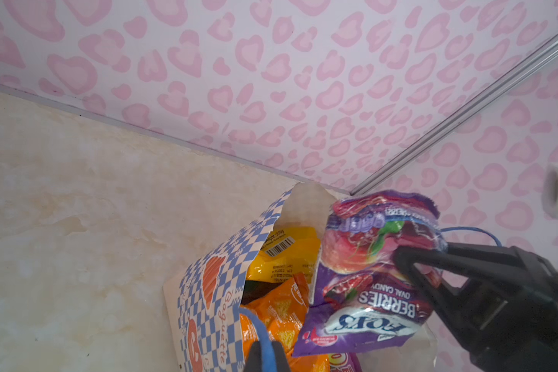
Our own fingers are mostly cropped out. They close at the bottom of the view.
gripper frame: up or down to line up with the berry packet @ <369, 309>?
Down.
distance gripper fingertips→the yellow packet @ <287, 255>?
Approximately 24.0 cm.
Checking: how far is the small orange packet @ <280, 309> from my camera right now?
Approximately 28.1 cm.
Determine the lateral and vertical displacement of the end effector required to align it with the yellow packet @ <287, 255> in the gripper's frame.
Right 3.3 cm and down 11.2 cm.
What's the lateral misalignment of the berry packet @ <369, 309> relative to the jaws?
Right 8.9 cm.
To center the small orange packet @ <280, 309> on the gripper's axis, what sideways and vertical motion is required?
Right 2.0 cm and down 13.1 cm.
